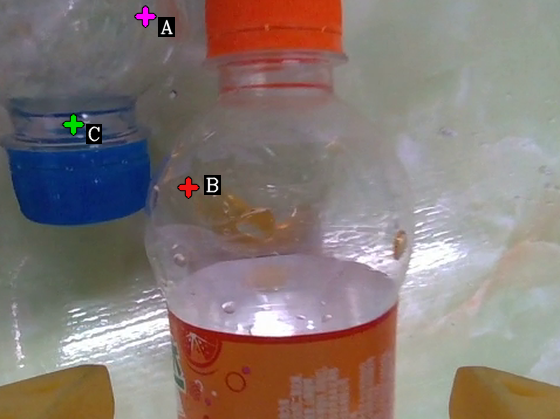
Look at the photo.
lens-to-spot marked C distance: 9.7 centimeters.
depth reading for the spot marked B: 9.2 centimeters.
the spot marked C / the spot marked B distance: 2.9 centimeters.
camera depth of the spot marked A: 11.1 centimeters.
